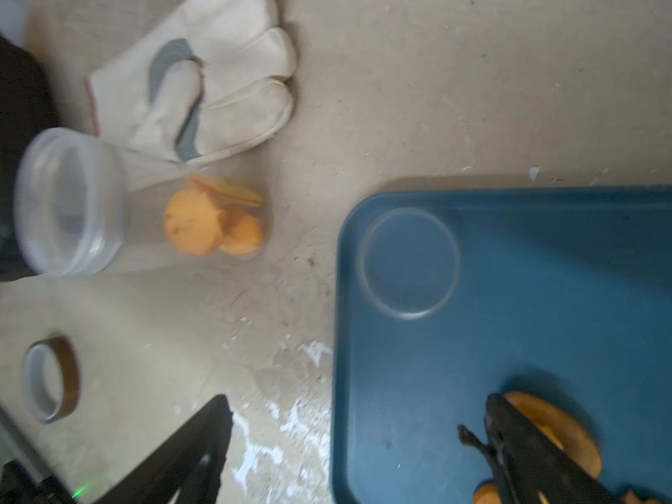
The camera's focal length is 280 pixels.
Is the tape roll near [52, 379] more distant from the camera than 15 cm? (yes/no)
yes
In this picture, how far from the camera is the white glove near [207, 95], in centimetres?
roughly 24.8 cm
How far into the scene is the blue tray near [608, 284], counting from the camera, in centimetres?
roughly 13.9 cm
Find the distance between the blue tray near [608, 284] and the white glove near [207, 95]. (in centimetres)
roughly 30.8 cm
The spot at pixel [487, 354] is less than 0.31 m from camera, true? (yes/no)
yes
